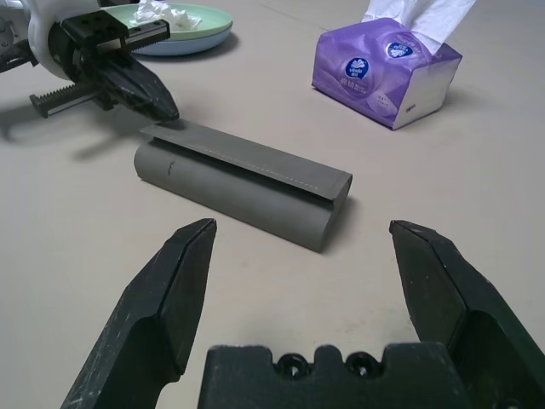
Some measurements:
> What distance is there between the spot at (x=80, y=319) and the spot at (x=316, y=273) (metres)? Digits only.
0.130
> What depth would a depth sensor at the camera report for the spot at (x=14, y=195) (metres)? Digits only.
0.234
> Please tell me the depth of the spot at (x=80, y=319) as seen from the camera. Give it in metres. Digits only.
0.171
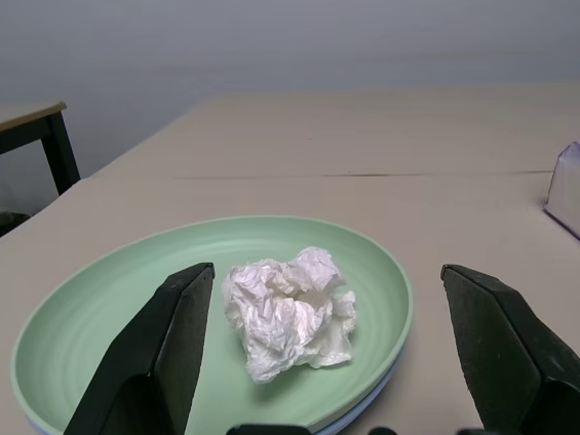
> What distance is there between the spot at (x=298, y=276) and the spot at (x=82, y=276) (metres)? Digits only.
0.145
> What depth would a depth sensor at the camera report for the spot at (x=282, y=66) (metres)? Digits only.
1.292
> Please tell me the depth of the spot at (x=263, y=32) as seen from the camera. Give it in metres. Digits only.
1.254
